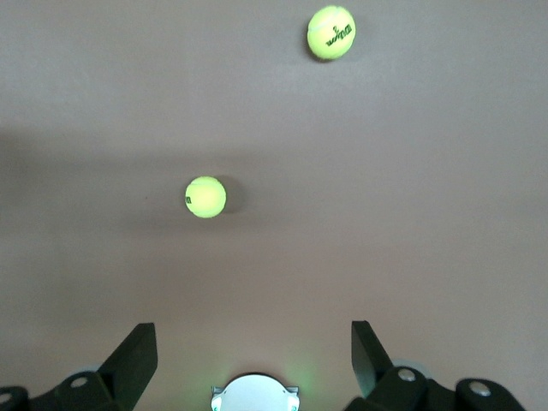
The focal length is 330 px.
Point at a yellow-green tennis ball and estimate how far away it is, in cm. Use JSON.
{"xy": [331, 27], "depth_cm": 45.2}
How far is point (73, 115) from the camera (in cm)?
54.5
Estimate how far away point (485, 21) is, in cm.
50.6
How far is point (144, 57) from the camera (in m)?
0.52
